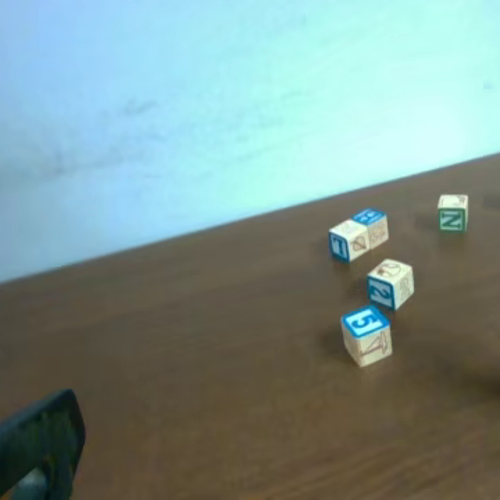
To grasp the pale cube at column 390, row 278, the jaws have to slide right.
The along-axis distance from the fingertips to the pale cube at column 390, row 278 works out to 27.6 centimeters.
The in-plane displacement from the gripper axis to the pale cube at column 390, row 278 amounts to 7.4 centimeters right and 12.5 centimeters down.
